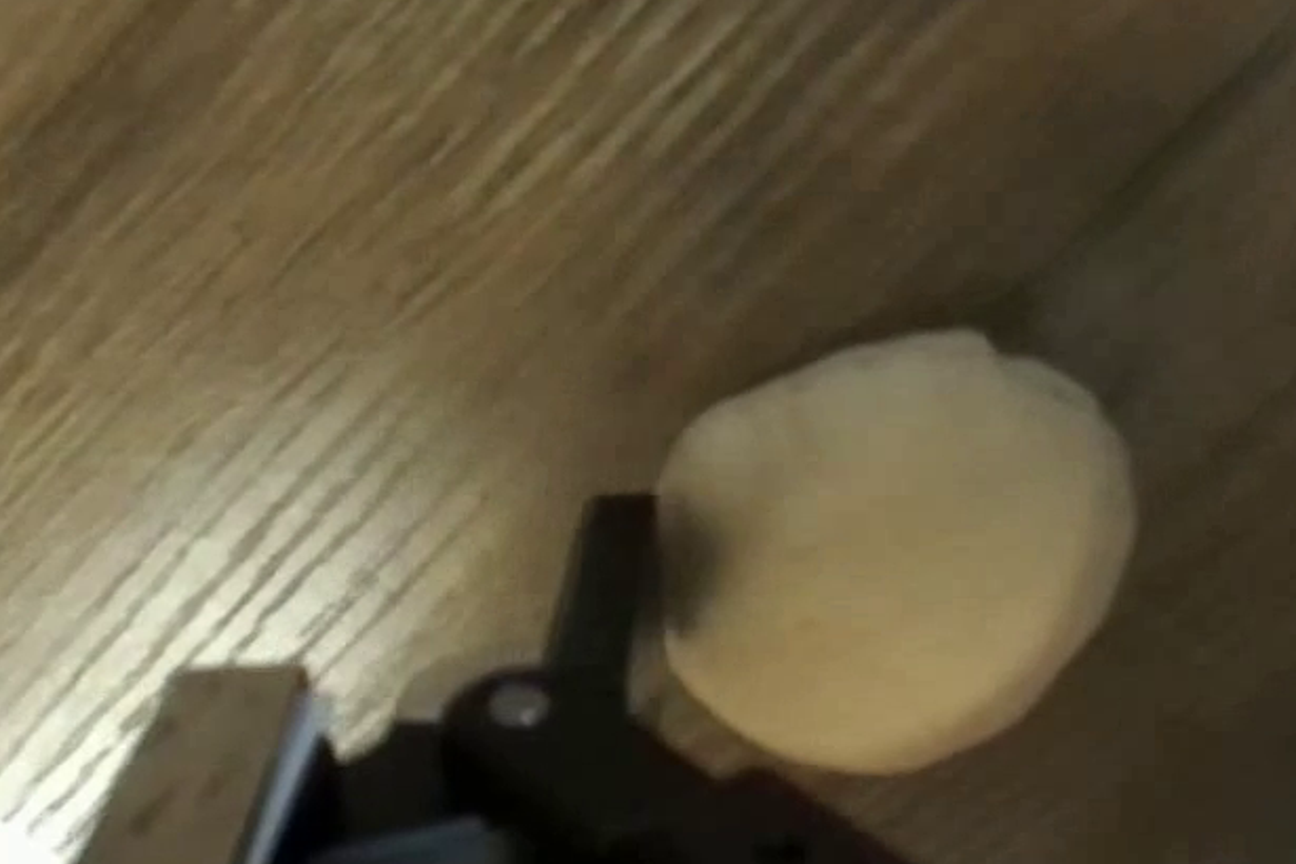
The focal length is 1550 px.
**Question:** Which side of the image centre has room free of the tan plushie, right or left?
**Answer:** Left

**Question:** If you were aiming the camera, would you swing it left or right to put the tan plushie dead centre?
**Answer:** Right

